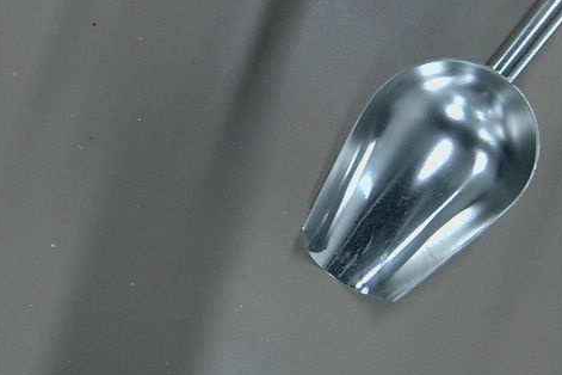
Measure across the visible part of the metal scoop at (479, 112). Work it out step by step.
Actual size: about 8.0 cm
Edge pixels: (434, 61), (533, 174)
Size in pixels = sqrt((533 - 434)^2 + (174 - 61)^2) = 150 px
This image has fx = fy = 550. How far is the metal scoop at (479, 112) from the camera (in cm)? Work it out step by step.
Depth = focal length * actual size / size in pixels = 550 * 8.0 / 150 = 29.3 cm
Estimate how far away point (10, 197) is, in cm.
34.5
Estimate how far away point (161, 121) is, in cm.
34.3
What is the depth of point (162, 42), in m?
0.35
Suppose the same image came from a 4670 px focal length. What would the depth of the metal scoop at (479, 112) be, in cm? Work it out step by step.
Depth = focal length * actual size / size in pixels = 4670 * 8.0 / 150 = 249.1 cm
